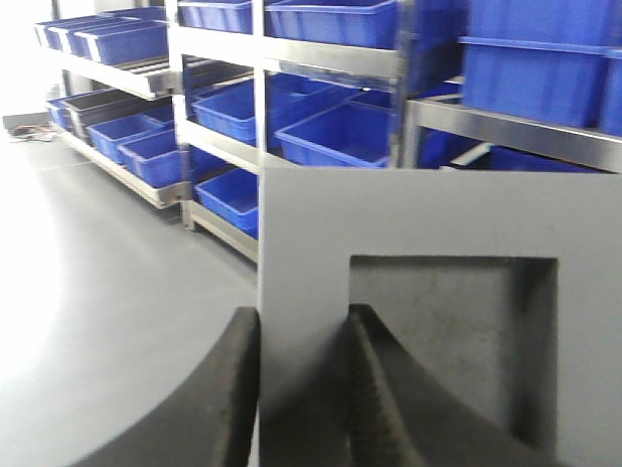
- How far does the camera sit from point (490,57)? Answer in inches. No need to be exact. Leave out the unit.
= 43
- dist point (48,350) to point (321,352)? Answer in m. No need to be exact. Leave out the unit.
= 1.87
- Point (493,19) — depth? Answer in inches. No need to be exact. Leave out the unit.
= 41
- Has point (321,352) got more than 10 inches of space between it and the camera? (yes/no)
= No
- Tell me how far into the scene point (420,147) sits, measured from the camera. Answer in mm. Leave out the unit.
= 1293
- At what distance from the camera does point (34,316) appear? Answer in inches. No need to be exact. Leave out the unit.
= 74
